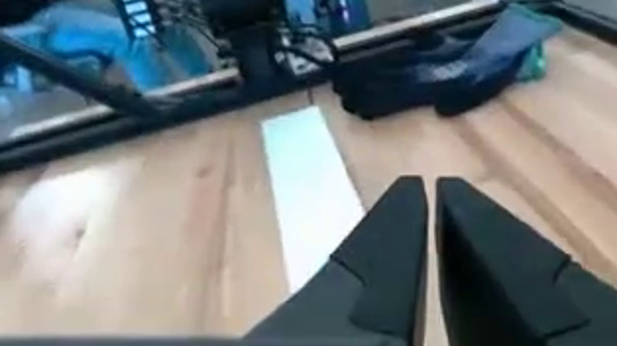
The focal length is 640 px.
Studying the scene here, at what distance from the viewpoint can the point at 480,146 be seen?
50.2 cm

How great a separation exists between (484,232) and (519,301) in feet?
0.056

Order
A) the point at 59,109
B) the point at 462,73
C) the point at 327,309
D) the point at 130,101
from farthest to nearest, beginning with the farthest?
1. the point at 59,109
2. the point at 130,101
3. the point at 462,73
4. the point at 327,309

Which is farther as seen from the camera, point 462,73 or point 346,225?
point 462,73

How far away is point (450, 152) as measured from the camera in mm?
506

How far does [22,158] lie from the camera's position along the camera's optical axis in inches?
29.85

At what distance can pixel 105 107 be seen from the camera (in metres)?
0.816

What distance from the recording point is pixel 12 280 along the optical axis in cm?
52.1

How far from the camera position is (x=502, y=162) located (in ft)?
1.544

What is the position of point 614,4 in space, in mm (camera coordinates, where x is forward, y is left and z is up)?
(2874, -1480, 807)

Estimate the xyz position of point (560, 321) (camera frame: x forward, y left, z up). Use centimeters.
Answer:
(6.0, -2.4, -1.4)

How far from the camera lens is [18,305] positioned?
0.485 m

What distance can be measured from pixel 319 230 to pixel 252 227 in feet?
0.191

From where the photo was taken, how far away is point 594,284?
0.221 ft

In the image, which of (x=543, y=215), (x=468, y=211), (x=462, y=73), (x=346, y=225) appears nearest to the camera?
(x=468, y=211)

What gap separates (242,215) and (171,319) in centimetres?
11.9

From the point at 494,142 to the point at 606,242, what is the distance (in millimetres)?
161

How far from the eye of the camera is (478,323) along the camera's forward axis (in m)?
0.080

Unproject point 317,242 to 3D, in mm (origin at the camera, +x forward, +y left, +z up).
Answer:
(445, -7, -47)

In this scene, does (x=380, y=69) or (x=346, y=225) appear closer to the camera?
(x=346, y=225)

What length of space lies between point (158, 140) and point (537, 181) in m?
0.439

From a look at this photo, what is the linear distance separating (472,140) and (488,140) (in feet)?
0.045
